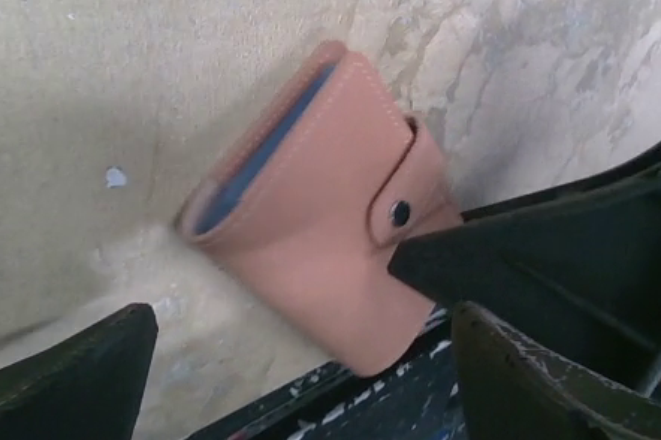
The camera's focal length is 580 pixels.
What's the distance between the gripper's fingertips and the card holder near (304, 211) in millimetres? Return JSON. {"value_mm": 37}
